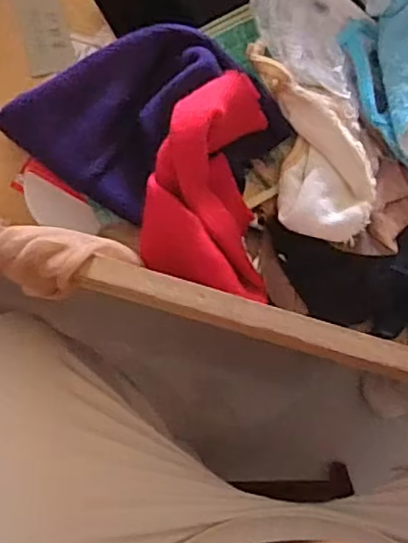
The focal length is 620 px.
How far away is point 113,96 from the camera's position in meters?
0.43

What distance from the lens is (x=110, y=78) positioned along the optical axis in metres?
0.43

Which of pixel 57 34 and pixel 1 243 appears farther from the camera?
pixel 57 34

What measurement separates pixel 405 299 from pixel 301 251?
0.281 feet

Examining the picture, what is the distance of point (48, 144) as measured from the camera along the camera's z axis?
16.99 inches

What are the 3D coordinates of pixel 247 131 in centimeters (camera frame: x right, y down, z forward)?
(3.0, -9.6, 42.9)

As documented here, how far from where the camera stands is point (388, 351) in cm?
37.4

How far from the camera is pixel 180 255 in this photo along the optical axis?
40.9cm

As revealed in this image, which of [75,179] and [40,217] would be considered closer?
[75,179]

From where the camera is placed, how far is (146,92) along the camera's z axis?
42.9 cm

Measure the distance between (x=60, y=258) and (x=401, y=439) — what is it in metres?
0.85

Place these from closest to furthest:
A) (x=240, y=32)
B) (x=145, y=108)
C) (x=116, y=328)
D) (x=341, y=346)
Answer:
1. (x=341, y=346)
2. (x=145, y=108)
3. (x=240, y=32)
4. (x=116, y=328)

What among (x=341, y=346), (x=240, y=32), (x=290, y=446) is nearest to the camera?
(x=341, y=346)

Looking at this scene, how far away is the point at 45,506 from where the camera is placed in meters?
0.47

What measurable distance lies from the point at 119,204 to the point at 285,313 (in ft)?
0.46

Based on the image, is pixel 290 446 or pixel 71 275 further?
pixel 290 446

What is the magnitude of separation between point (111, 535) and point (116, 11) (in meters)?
0.40

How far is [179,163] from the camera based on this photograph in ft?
1.29

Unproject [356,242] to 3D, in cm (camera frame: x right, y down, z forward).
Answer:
(11.0, -2.1, 44.6)

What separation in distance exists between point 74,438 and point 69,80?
26.2cm

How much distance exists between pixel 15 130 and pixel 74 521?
28.7cm

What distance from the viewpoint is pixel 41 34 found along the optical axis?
509 millimetres

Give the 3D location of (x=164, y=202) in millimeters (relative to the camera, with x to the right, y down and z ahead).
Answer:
(-25, -45, 411)
